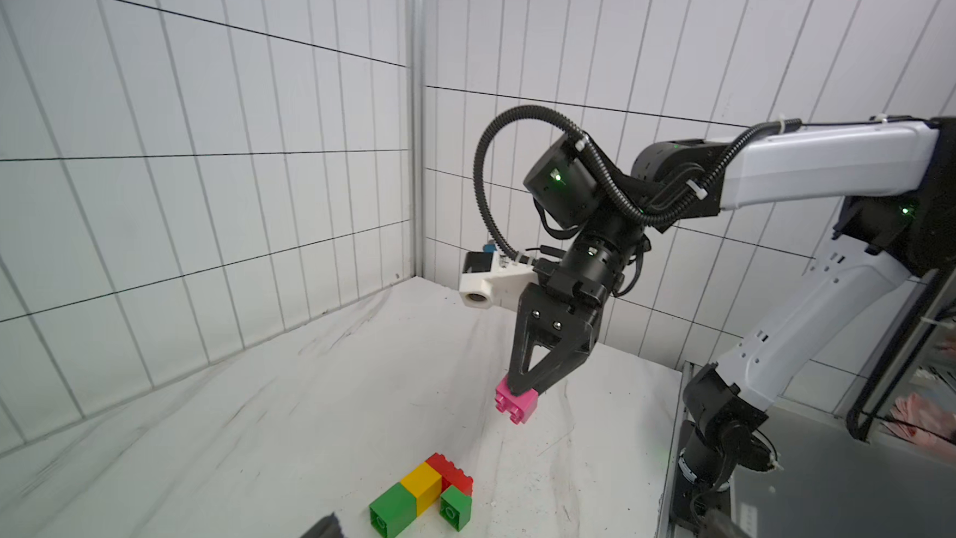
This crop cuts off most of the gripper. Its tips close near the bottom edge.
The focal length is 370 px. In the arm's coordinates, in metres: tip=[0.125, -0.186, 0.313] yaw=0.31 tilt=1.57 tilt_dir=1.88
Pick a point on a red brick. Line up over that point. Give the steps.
Red brick: pixel (450, 470)
Going straight down, the gripper lands: below the picture
Offset right in the picture ≈ -0.036 m
Offset up in the picture ≈ 0.253 m
Picture right, in the arm's axes = (cos(yaw), sin(yaw)) = (cos(0.31), sin(0.31)) = (0.952, 0.305)
Picture up, in the arm's axes = (-sin(yaw), cos(yaw)) = (-0.305, 0.952)
Move = offset right * picture right + offset up * picture up = -0.036 * (0.952, 0.305) + 0.253 * (-0.305, 0.952) = (-0.111, 0.230) m
Goal = tip + move = (0.125, -0.186) + (-0.111, 0.230) = (0.014, 0.044) m
Length of the move = sqrt((-0.111)^2 + 0.230^2) = 0.255 m
Lined up to begin with (within 0.02 m)? 0.255 >= 0.02, so no
